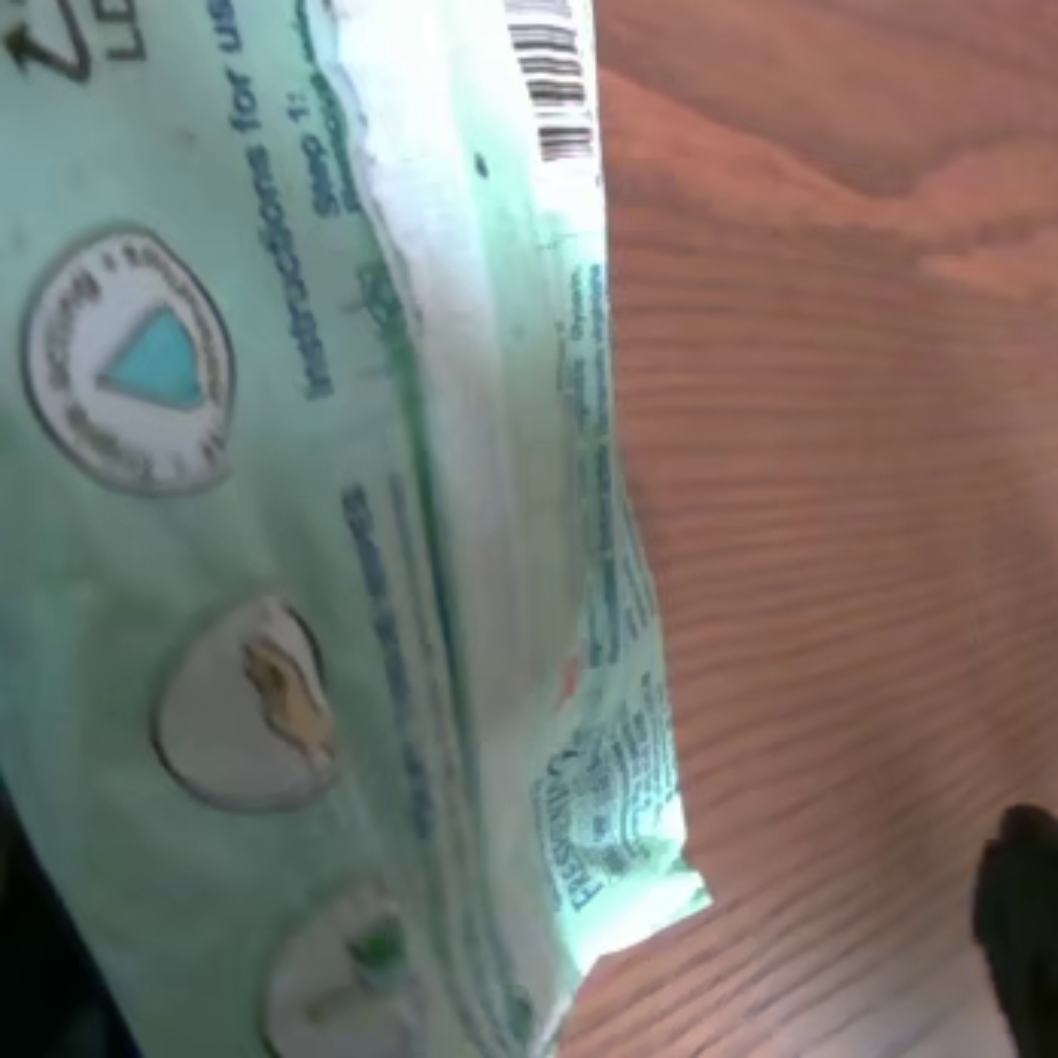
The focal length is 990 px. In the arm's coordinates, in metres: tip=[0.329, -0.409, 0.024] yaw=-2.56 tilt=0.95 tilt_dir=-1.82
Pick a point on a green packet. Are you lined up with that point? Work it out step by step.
Green packet: pixel (34, 323)
Spot straight below the gripper: (391, 818)
Gap right in the image ≈ -0.054 m
Gap up in the image ≈ 0.039 m
Image right, in the arm's axes = (cos(yaw), sin(yaw)) = (cos(-2.56), sin(-2.56)) = (-0.836, -0.549)
Image up, in the arm's axes = (-sin(yaw), cos(yaw)) = (0.549, -0.836)
Move = gap right × image right + gap up × image up = -0.054 × (-0.836, -0.549) + 0.039 × (0.549, -0.836) = (0.067, -0.003) m
Goal = tip + move = (0.329, -0.409) + (0.067, -0.003) = (0.396, -0.412) m
Distance to move = √(0.067² + (-0.003)²) = 0.067 m
Lined up (within 0.02 m)? 0.067 ≥ 0.02, so no
